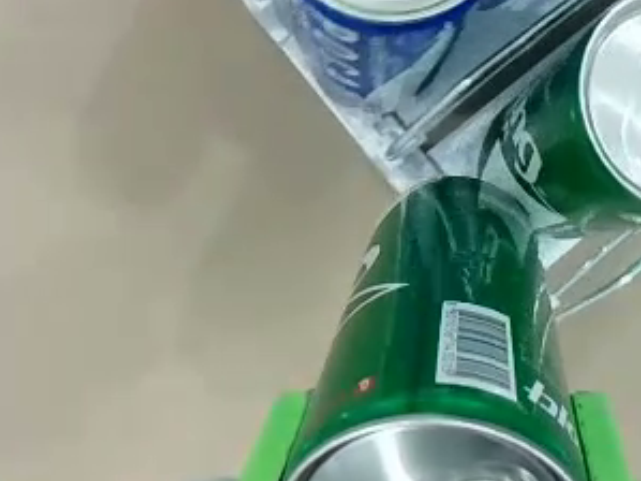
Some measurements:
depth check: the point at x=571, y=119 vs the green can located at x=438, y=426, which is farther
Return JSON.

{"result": "point at x=571, y=119"}

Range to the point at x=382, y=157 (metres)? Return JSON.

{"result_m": 0.298}

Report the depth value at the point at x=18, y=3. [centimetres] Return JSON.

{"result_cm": 31.1}

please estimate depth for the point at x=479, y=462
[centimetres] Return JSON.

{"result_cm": 10.2}

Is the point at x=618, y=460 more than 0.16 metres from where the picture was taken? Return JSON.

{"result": false}

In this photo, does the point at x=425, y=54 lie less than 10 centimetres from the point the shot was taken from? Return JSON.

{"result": false}

